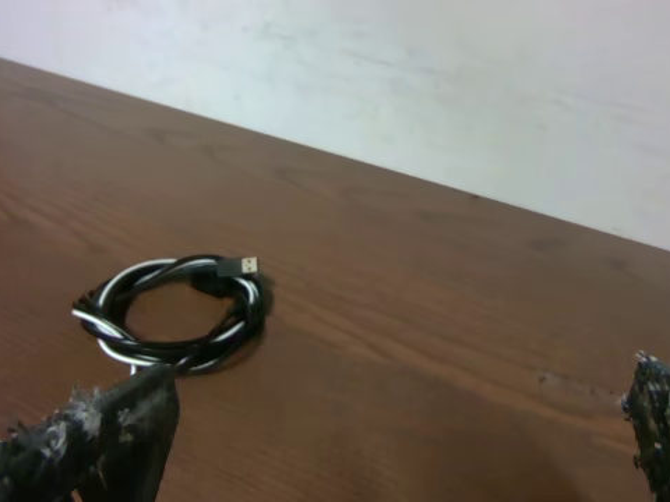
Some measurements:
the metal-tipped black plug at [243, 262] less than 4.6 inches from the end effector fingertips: no
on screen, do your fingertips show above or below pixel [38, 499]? above
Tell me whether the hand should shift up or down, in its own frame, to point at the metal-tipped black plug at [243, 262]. down
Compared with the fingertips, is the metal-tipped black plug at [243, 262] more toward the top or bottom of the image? top
